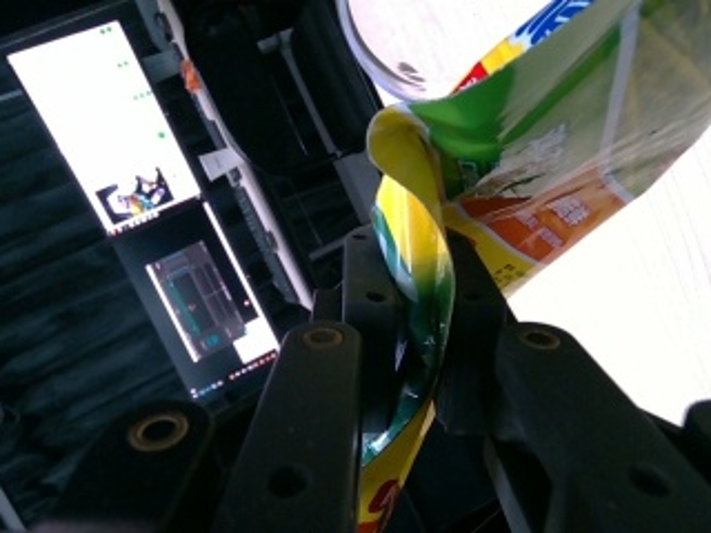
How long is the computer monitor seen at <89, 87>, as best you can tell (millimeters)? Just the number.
609
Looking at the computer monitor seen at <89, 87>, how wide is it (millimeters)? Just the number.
340
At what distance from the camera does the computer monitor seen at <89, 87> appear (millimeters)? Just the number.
1516
